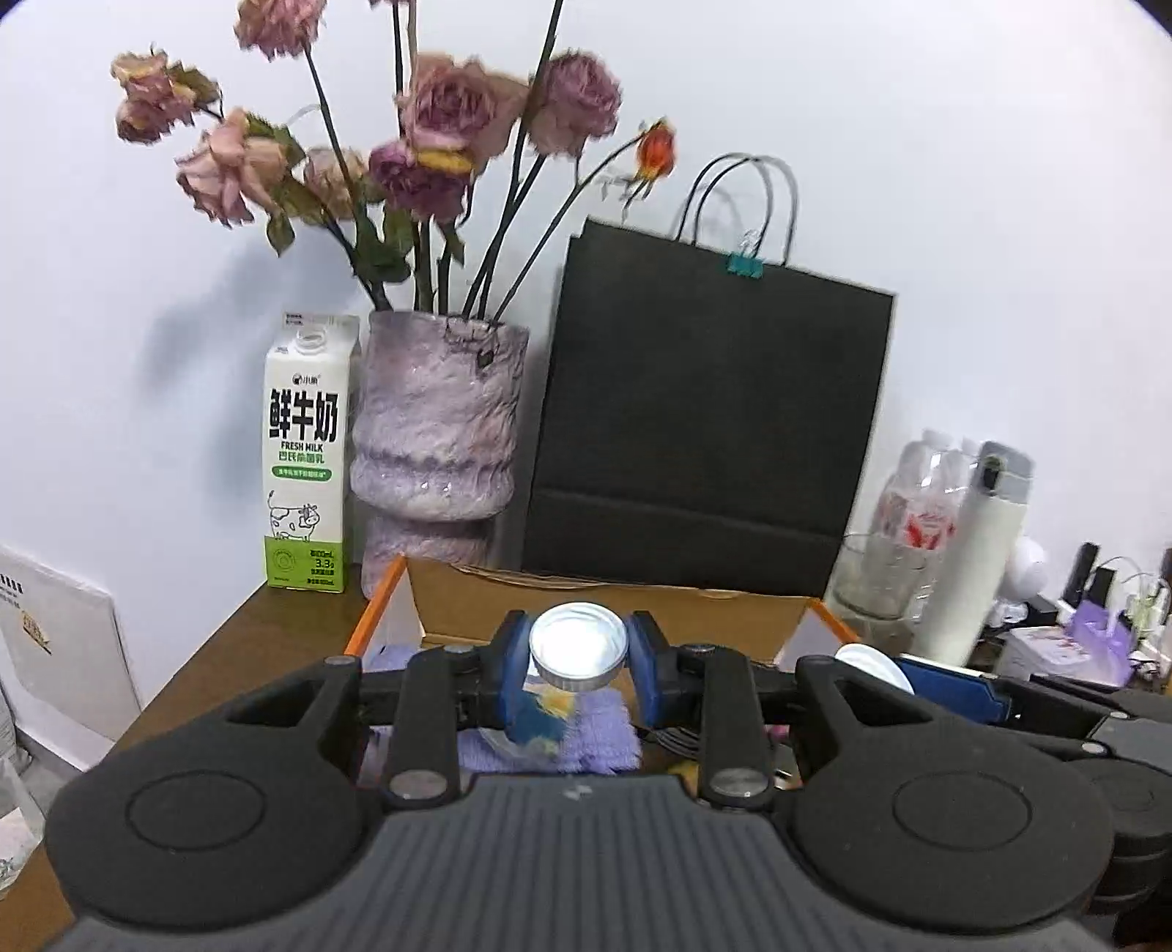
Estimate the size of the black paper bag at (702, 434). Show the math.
Actual span ≈ 24.1 cm
Edge pixels: (676, 584), (732, 274)
Span in pixels = √((732 - 676)² + (584 - 274)²) = 315 px
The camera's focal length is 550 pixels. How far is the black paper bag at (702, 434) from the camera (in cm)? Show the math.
Depth = focal length · actual span / span in pixels = 550 · 24.1 / 315 = 42.1 cm
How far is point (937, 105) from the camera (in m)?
0.400
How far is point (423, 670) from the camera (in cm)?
9.2
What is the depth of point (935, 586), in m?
0.438
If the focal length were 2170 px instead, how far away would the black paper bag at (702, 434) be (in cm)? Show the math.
Depth = focal length · actual span / span in pixels = 2170 · 24.1 / 315 = 166.0 cm
